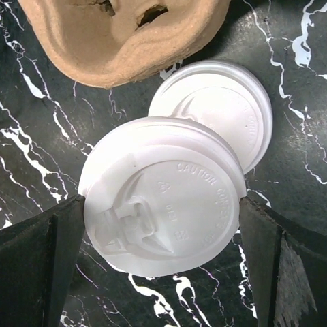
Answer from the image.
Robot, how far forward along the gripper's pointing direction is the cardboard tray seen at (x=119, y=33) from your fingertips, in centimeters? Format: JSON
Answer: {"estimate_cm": 10.6}
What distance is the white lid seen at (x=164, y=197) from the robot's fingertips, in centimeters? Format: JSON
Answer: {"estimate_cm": 0.9}
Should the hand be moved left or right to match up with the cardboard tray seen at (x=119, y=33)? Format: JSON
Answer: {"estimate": "left"}
